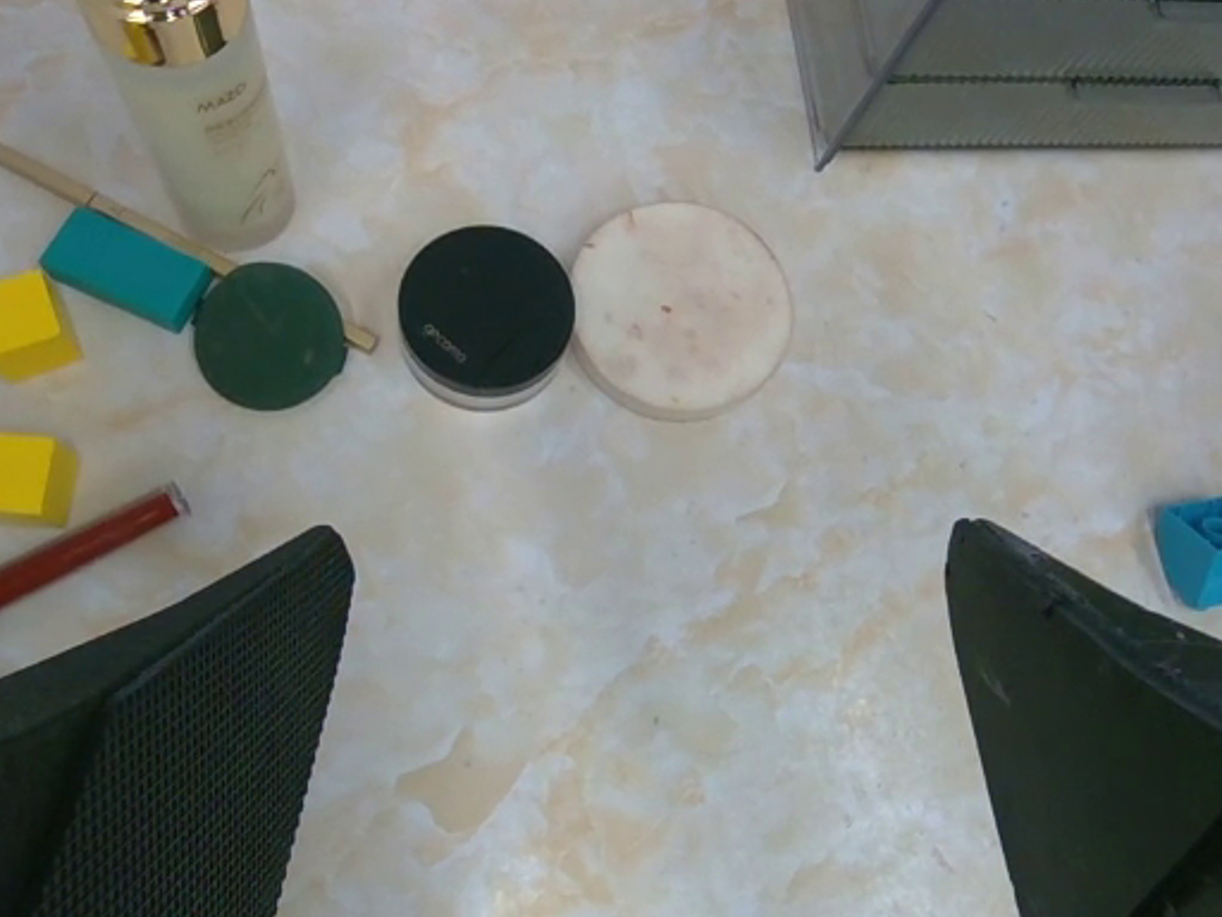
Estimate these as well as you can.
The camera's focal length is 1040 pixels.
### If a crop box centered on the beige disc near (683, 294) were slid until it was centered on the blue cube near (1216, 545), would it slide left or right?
right

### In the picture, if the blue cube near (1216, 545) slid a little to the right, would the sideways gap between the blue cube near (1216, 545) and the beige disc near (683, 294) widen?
yes

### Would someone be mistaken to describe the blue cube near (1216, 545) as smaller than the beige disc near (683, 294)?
no

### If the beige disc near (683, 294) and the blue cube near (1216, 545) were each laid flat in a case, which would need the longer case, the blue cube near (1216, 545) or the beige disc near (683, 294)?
the beige disc

